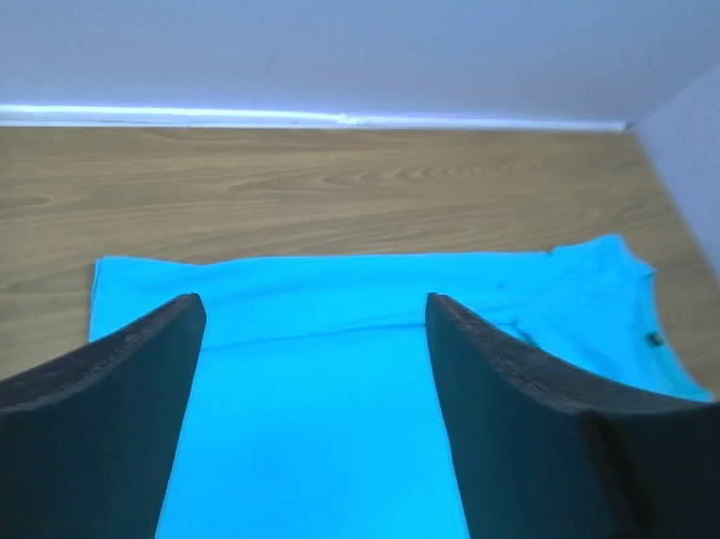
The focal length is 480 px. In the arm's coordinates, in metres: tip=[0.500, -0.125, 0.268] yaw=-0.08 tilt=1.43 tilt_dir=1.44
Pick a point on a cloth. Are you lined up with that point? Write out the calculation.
Cloth: pixel (313, 435)
Going straight down, the gripper lands at: (200, 433)
Gap right in the picture ≈ 0.088 m
Gap up in the picture ≈ 0.005 m
Picture right, in the arm's axes = (cos(yaw), sin(yaw)) = (cos(-0.08), sin(-0.08)) = (0.997, -0.080)
Picture up, in the arm's axes = (-sin(yaw), cos(yaw)) = (0.080, 0.997)
Move = gap right · picture right + gap up · picture up = 0.088 · (0.997, -0.080) + 0.005 · (0.080, 0.997) = (0.088, -0.002) m
Goal = tip + move = (0.500, -0.125) + (0.088, -0.002) = (0.588, -0.127) m
Length of the move = √(0.088² + (-0.002)²) = 0.088 m
Lined up (within 0.02 m)? 0.088 ≥ 0.02, so no
